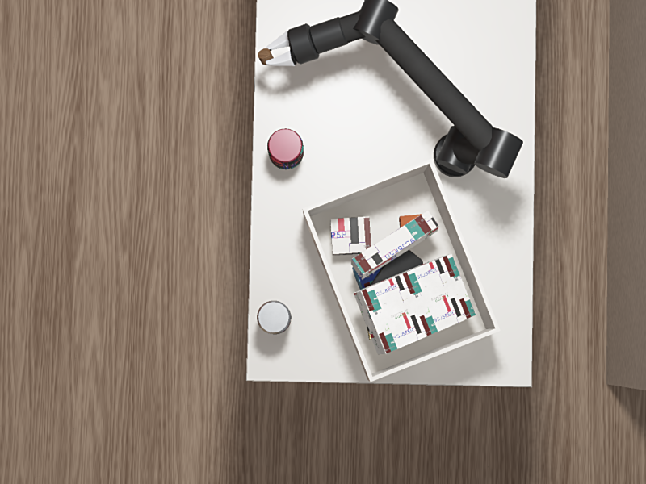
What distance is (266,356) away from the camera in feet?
9.972

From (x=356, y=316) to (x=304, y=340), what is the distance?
13.1cm

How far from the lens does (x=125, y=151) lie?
380.3cm

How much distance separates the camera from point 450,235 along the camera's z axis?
3.011m

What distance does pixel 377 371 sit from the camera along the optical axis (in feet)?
9.958

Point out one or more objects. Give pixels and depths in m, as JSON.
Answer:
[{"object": "can", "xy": [274, 317], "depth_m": 2.936}, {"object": "jar", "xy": [285, 148], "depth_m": 2.955}]

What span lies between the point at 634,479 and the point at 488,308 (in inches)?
44.59

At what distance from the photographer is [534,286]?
3.782 meters

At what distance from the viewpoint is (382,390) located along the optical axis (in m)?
3.759

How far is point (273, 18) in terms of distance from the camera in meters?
3.095

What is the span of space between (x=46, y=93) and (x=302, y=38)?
1198mm

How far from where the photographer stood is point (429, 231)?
9.629 ft

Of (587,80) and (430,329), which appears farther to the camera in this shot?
(587,80)

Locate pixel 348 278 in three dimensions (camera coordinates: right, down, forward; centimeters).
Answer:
(5.8, 8.4, 305.0)

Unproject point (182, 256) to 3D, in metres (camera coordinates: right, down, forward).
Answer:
(-0.395, 0.042, 3.783)

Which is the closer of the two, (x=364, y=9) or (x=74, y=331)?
(x=364, y=9)

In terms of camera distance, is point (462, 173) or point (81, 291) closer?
point (462, 173)

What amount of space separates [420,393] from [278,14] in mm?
1219
